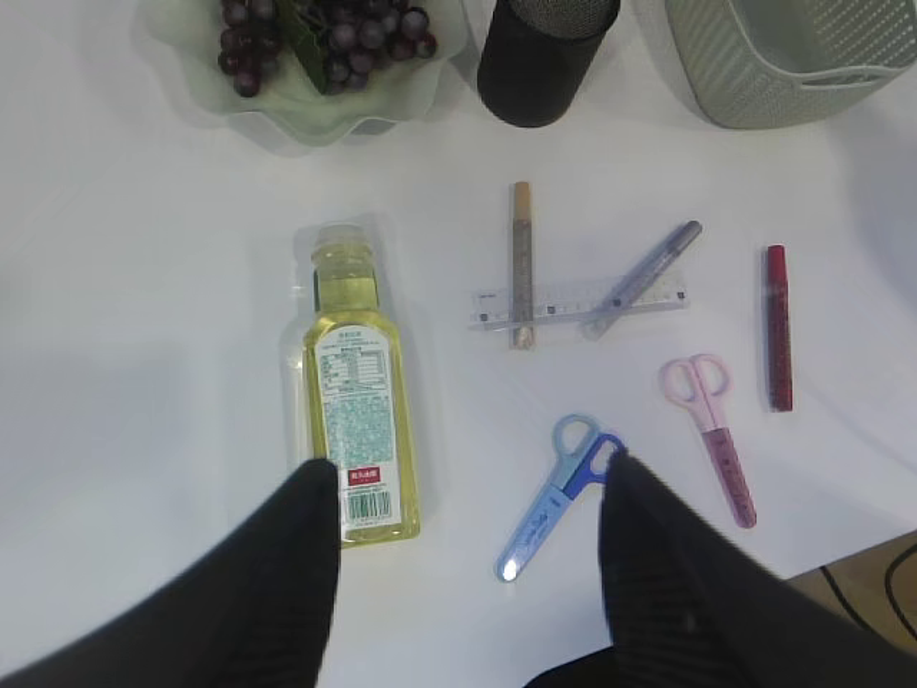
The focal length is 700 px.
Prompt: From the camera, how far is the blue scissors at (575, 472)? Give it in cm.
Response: 47.6 cm, roughly.

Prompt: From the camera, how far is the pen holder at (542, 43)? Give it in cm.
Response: 46.7 cm, roughly.

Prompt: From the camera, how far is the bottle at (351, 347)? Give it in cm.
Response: 42.0 cm, roughly.

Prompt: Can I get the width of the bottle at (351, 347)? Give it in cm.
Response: Just about 5.6 cm.

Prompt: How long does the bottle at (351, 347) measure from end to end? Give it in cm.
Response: Estimated 19.9 cm.

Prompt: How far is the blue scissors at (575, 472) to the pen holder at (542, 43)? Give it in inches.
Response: Best guess: 11.3 in.

